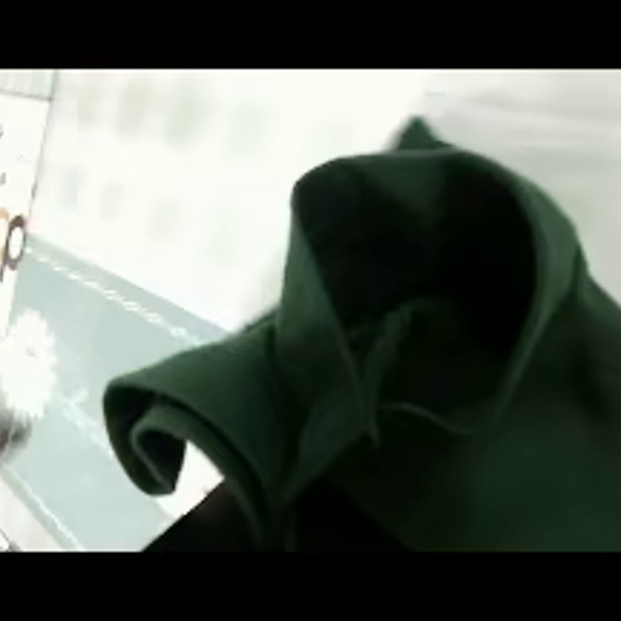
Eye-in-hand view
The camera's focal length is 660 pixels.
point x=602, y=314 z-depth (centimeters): 28.5
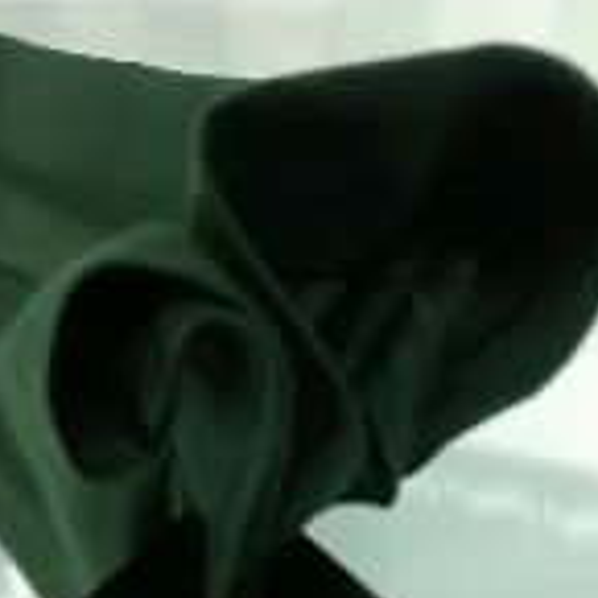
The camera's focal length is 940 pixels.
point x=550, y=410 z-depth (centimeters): 33.5
